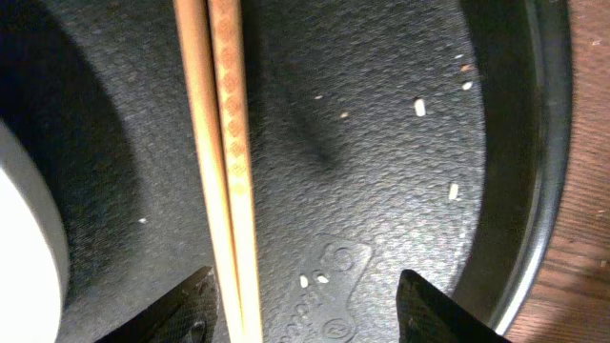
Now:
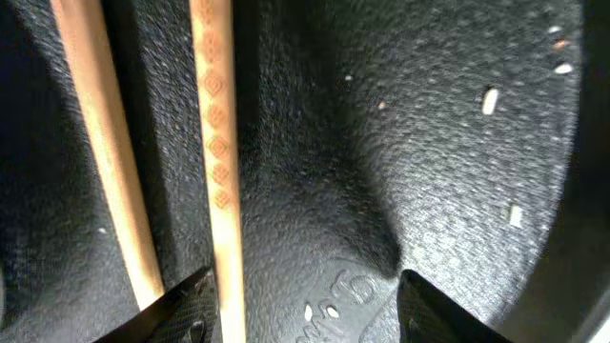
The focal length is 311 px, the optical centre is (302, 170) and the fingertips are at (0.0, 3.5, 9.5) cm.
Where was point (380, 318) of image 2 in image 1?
[362, 284]
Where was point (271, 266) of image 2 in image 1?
[272, 243]
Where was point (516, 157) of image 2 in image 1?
[445, 147]
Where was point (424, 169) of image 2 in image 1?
[380, 159]
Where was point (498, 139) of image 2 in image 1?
[431, 134]
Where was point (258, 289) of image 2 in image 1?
[263, 263]
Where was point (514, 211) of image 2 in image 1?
[452, 188]
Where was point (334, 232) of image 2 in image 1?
[319, 212]
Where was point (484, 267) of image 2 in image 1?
[437, 235]
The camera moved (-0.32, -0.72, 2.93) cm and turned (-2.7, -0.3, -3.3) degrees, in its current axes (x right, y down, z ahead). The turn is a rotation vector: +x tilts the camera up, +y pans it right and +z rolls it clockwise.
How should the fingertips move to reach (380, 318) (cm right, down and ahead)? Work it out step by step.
Same point in image 1: (362, 284)
Lens distortion: small
Corrected for the turn = (362, 284) rotated by (2.7, 0.3, 3.3) degrees = (357, 271)
Disparity in y = 271 - 318 = -47 px
Pixels from centre = 271 - 170 = 101 px
Depth = (focal length × move down - pixels from centre × move ahead) / disparity = (311 × (-0.72) - 101 × 2.93) / (-47) = (-223.92 - 295.93) / (-47) = -519.85 / (-47) = 11.1 cm
Right of the camera = (x - centre x) × depth / focal length = (380 - 302) × 11.1 / 311 = 2.8 cm
Down from the camera = (y - centre y) × depth / focal length = (318 - 170) × 11.1 / 311 = 5.3 cm
Offset = (right, down, depth) - fingertips = (2.8, 5.3, 11.1) - (0.0, 3.5, 9.5) = (2.8, 1.8, 1.6) cm
Would closing now pinch that exact spot? no
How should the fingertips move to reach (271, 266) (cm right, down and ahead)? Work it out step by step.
Same point in image 1: (272, 243)
Lens distortion: small
Corrected for the turn = (272, 243) rotated by (2.7, 0.3, 3.3) degrees = (270, 226)
Disparity in y = 226 - 266 = -40 px
Pixels from centre = 226 - 170 = 56 px
Depth = (focal length × move down - pixels from centre × move ahead) / disparity = (311 × (-0.72) - 56 × 2.93) / (-40) = (-223.92 - 164.08) / (-40) = -388 / (-40) = 9.7 cm
Right of the camera = (x - centre x) × depth / focal length = (271 - 302) × 9.7 / 311 = -1.0 cm
Down from the camera = (y - centre y) × depth / focal length = (266 - 170) × 9.7 / 311 = 3.0 cm
Offset = (right, down, depth) - fingertips = (-1.0, 3.0, 9.7) - (0.0, 3.5, 9.5) = (-1.0, -0.5, 0.2) cm
Would closing now pinch that exact spot? yes
